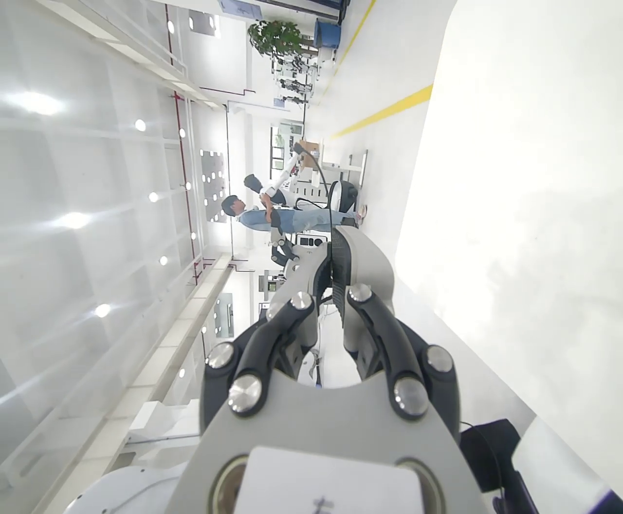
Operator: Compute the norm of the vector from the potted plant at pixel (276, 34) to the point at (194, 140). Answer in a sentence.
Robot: The distance separating the potted plant at pixel (276, 34) and the point at (194, 140) is roughly 3.91 meters.
